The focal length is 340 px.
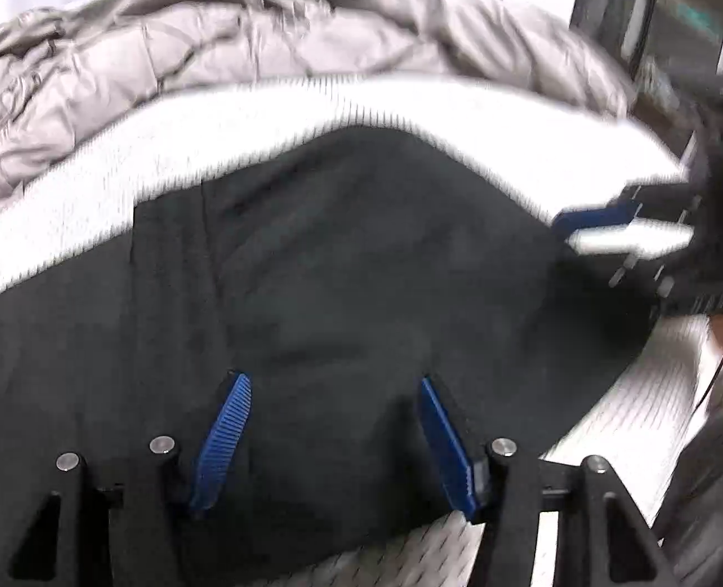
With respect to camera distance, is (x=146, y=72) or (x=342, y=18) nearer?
(x=146, y=72)

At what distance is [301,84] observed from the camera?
1.317 feet

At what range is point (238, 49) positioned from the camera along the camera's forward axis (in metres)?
0.389

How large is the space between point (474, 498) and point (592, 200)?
34.8 cm

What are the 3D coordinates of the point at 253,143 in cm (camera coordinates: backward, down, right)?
(-28.3, -13.8, -9.6)

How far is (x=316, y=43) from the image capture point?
1.354 ft

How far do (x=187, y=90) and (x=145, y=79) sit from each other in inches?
2.61

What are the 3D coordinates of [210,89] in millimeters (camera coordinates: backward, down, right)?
(-385, -285, -202)

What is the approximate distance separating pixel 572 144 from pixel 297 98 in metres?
0.380

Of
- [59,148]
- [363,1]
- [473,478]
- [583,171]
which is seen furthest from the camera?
[363,1]

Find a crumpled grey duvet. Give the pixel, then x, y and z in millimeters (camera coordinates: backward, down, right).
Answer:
(175, 63), at (-351, -325, -251)

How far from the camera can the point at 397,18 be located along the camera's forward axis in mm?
466

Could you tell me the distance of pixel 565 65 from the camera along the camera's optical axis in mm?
470

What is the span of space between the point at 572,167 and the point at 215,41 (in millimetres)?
514

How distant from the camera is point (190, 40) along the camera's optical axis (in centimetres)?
35.1

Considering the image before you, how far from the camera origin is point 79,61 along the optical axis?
0.269m

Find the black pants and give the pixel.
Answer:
[342,286]

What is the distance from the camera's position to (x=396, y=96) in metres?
0.394
